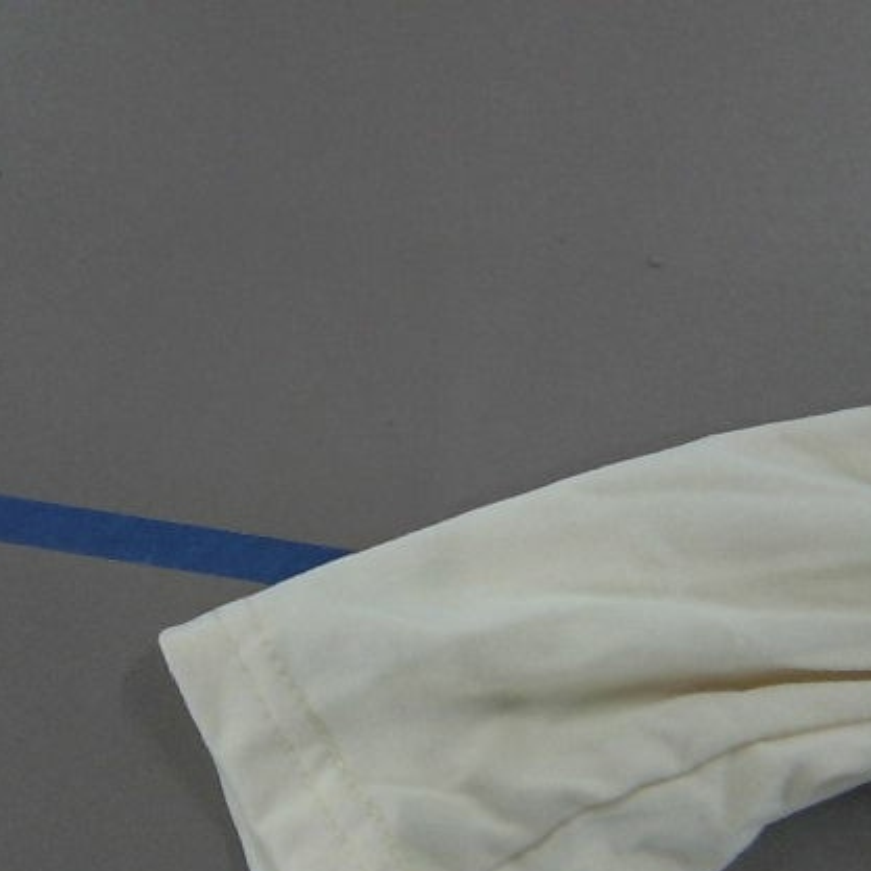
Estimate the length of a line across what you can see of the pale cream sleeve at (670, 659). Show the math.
True size ≈ 7.9 cm
Endpoints: (595, 471), (745, 845)
Size in the image = √((745 - 595)² + (845 - 471)²) = 403 px
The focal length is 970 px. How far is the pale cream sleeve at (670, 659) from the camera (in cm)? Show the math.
Distance from the camera = focal length · true size / size in the image = 970 · 7.9 / 403 = 19.0 cm
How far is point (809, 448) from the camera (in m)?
0.207
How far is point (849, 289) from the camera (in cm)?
21.9
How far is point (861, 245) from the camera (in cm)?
22.1
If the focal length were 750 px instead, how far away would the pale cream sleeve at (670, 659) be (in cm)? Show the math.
Distance from the camera = focal length · true size / size in the image = 750 · 7.9 / 403 = 14.7 cm
